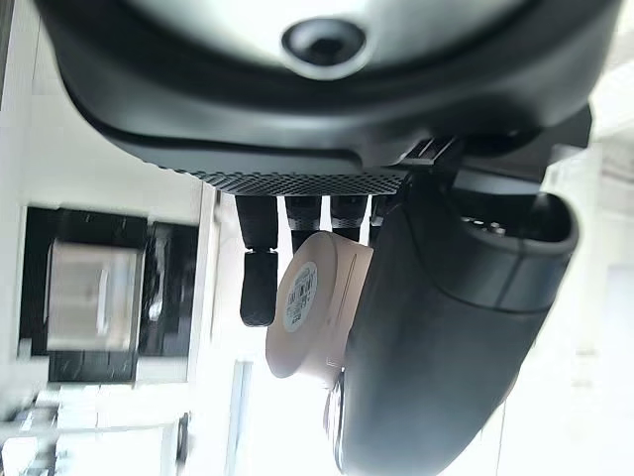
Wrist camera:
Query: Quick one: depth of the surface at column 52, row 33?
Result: 0.043 m.
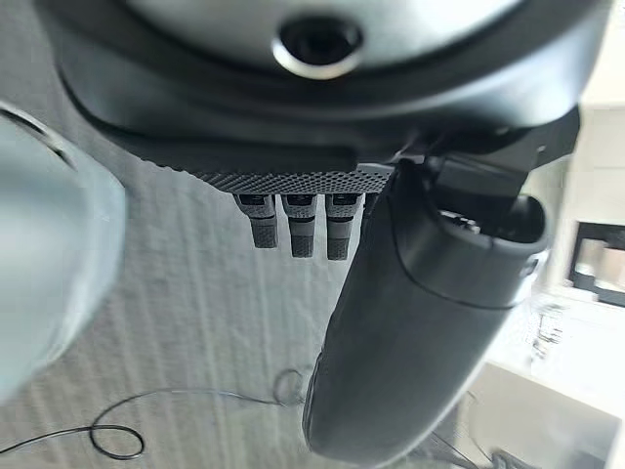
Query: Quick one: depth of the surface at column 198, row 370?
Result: 0.756 m.
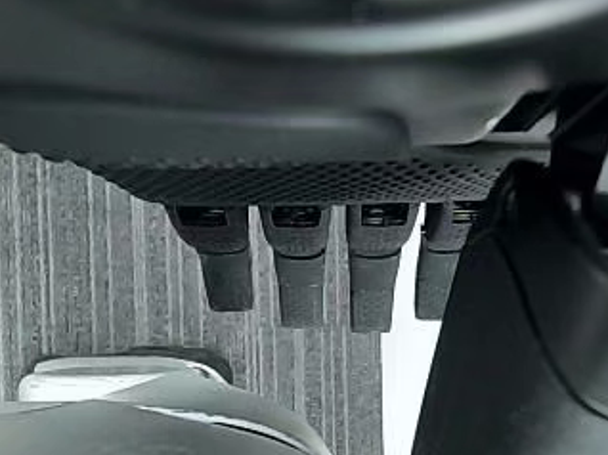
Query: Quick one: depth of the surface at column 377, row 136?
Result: 0.068 m.
